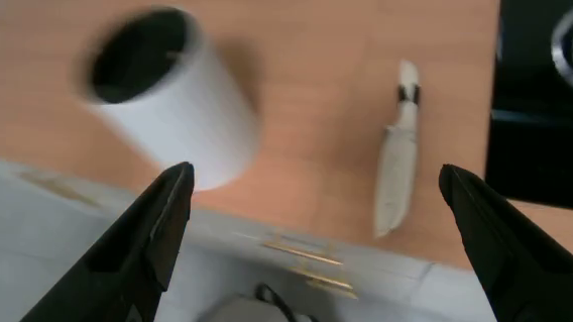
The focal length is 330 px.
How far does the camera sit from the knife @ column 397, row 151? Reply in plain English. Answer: The knife @ column 397, row 151 has a depth from the camera of 459 millimeters.
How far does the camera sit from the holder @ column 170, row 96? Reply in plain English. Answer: The holder @ column 170, row 96 has a depth from the camera of 339 millimeters.
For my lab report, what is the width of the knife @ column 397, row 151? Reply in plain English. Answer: The true width of the knife @ column 397, row 151 is 50 millimeters.
